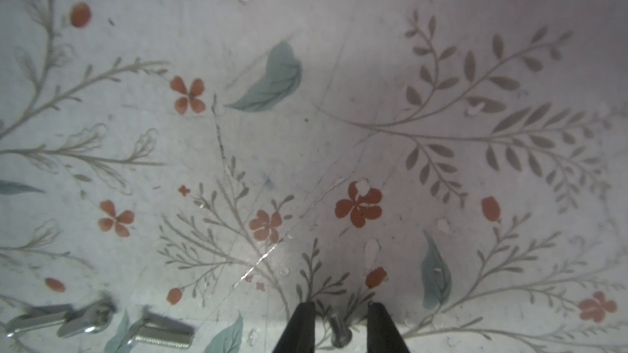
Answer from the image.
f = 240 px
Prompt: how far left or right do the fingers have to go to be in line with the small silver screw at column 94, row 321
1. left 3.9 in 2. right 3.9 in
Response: 1

